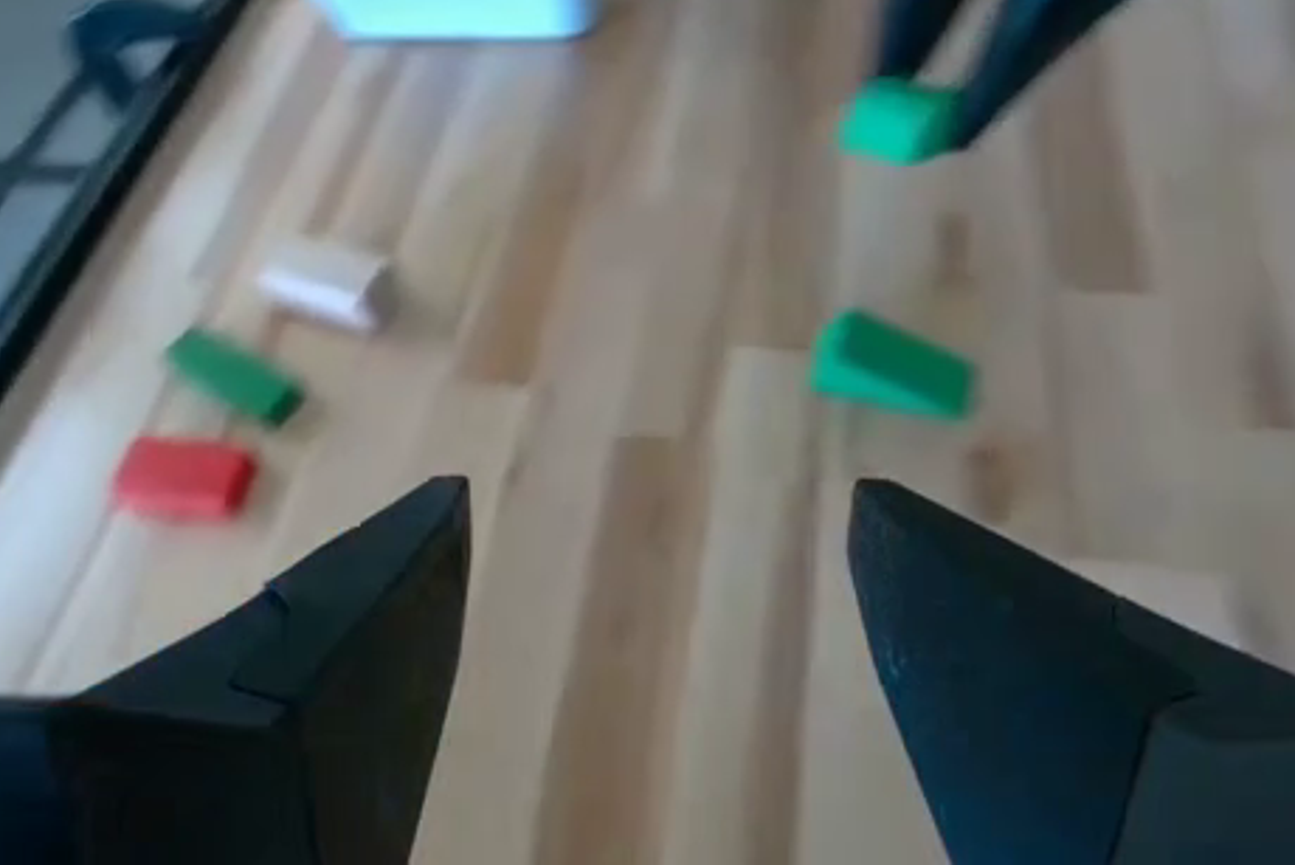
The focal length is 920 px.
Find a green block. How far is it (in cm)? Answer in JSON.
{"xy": [882, 367], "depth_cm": 37.5}
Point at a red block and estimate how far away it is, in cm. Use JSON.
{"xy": [181, 474], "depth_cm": 40.6}
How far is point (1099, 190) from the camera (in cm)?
42.9
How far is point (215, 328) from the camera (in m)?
0.471
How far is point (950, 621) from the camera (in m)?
0.084
